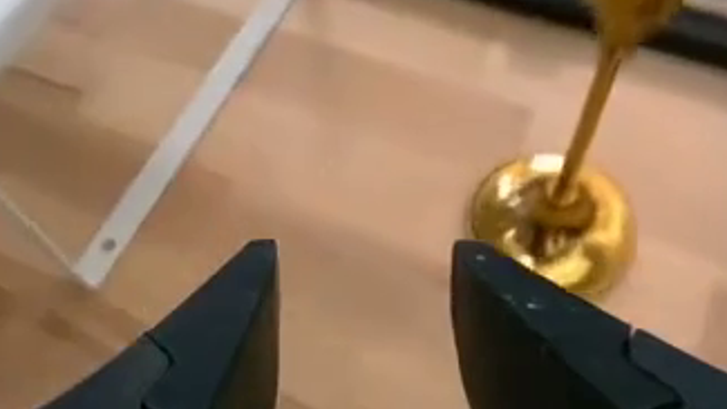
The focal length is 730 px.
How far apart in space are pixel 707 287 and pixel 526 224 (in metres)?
0.08

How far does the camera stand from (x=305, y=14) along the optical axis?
37.7 centimetres

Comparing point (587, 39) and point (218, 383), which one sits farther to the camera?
point (587, 39)

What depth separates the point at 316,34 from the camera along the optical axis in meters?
0.37

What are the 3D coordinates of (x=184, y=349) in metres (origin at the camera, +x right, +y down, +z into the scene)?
(-0.018, 0.014, 0.071)

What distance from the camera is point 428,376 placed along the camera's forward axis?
0.29 meters

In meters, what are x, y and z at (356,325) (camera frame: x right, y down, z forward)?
(-0.003, 0.048, 0.297)

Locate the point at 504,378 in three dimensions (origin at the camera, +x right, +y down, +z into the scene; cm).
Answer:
(1.7, 2.1, 8.9)

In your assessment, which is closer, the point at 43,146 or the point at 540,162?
the point at 540,162

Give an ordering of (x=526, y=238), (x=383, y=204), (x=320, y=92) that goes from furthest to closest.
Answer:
(x=320, y=92) > (x=383, y=204) > (x=526, y=238)

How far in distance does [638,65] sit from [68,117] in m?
0.28

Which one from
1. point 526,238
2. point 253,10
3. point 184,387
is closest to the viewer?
point 184,387

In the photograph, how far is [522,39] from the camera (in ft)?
1.19

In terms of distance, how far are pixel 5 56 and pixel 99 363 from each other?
0.14m

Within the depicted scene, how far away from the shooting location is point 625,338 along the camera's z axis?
77 mm

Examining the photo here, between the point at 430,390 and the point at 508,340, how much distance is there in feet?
0.68

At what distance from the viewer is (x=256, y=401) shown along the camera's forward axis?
8.2 cm

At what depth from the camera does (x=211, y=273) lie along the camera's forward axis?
1.016ft

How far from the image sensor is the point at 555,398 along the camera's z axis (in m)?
0.08

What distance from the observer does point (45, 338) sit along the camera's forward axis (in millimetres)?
297

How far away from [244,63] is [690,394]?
1.050ft

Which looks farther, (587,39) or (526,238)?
(587,39)

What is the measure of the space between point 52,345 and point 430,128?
0.19 meters
